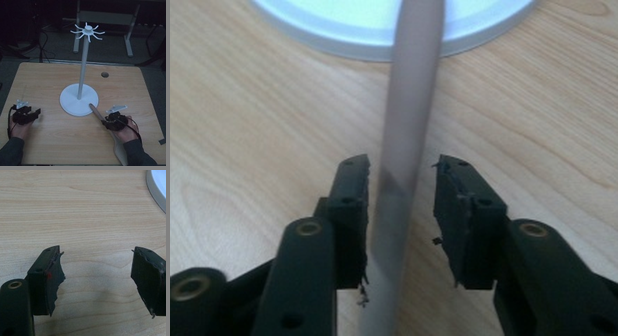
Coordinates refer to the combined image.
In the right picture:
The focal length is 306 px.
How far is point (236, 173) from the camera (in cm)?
14.3
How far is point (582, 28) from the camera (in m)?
0.17
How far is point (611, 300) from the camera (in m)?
0.05
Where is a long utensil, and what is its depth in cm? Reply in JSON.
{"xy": [411, 126], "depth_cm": 12.6}
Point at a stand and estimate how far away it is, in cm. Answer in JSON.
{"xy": [357, 27], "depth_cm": 15.7}
